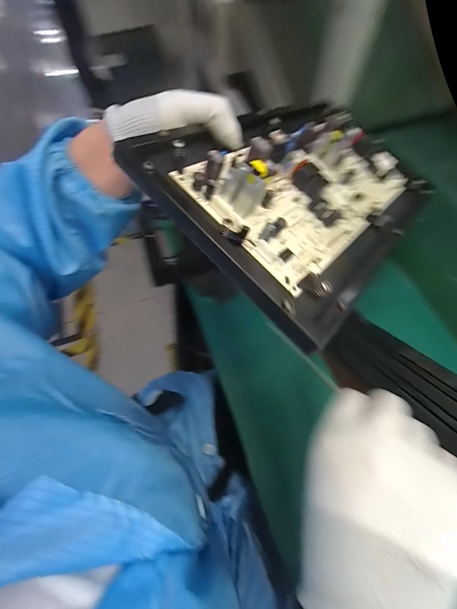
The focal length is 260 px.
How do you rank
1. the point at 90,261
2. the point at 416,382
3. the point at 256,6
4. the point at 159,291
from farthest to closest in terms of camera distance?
1. the point at 159,291
2. the point at 256,6
3. the point at 90,261
4. the point at 416,382

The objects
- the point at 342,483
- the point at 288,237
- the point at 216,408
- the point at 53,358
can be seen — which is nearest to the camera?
the point at 342,483

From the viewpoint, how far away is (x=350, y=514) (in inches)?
5.63

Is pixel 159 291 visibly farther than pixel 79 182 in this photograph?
Yes

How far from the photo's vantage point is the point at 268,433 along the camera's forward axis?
1.132ft

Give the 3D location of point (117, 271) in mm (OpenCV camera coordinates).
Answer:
(-525, -155, 1255)

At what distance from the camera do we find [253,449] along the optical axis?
1.112 feet

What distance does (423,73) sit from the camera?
0.534m

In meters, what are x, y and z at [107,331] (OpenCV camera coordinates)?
(-0.597, 0.132, 1.301)

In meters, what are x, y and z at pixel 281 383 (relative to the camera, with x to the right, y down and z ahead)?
(0.073, 0.108, 0.364)

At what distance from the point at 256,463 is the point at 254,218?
29.4cm

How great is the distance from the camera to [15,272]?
0.942 ft

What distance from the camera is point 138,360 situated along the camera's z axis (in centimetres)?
126.2

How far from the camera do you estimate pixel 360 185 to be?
0.283m

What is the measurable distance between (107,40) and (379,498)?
6.910ft

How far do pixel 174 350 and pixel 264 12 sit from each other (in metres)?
1.097

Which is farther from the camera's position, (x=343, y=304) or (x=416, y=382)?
(x=416, y=382)

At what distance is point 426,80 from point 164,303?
1.121 metres

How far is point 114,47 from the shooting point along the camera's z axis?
1483 millimetres

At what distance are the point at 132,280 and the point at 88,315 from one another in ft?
0.953

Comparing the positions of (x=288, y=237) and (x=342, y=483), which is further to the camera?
(x=288, y=237)

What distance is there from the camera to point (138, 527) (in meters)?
0.172

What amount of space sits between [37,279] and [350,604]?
14.86 inches
